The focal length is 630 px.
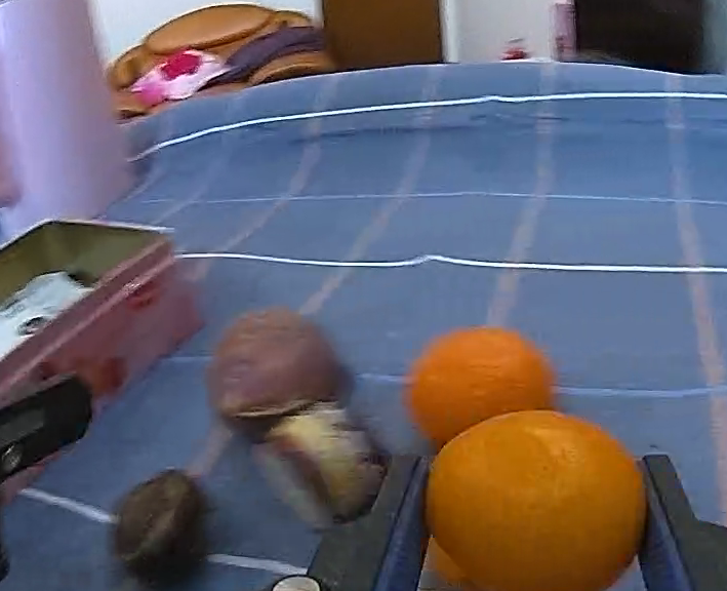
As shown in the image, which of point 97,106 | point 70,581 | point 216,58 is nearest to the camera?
point 70,581

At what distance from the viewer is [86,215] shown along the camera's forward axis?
50.7 centimetres

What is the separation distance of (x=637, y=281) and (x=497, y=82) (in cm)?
22.2

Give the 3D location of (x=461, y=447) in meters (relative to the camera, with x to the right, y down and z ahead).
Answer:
(0.017, 0.027, 0.108)

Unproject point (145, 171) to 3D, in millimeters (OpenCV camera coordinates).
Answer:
(-211, -114, 566)

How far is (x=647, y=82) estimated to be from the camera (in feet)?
1.25

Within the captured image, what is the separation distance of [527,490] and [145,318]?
0.22m

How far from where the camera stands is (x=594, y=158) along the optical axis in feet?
1.25

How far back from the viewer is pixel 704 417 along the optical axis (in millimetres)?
185

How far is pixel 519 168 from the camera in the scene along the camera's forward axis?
39.8 centimetres

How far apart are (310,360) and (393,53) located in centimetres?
441.6

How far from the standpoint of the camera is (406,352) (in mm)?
257

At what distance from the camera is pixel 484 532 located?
97 millimetres

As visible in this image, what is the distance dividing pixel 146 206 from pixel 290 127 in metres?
0.13

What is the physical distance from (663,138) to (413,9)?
166.61 inches

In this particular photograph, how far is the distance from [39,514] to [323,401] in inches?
4.94

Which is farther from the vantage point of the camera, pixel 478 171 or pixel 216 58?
pixel 216 58

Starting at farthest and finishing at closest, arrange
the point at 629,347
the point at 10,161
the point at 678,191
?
the point at 10,161 → the point at 678,191 → the point at 629,347

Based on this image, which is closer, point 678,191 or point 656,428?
point 656,428

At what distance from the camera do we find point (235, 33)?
362.7 centimetres

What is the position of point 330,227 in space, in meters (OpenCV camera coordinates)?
(-0.021, -0.041, 0.383)

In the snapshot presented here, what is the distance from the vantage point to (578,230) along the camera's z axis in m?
0.33

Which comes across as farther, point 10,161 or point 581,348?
point 10,161
